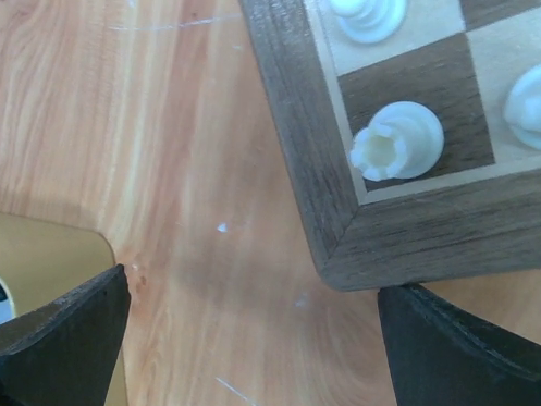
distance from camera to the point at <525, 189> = 11 centimeters
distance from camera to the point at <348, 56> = 12 centimeters
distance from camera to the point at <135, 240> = 20 centimeters
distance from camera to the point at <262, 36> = 13 centimeters
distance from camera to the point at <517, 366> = 8 centimeters
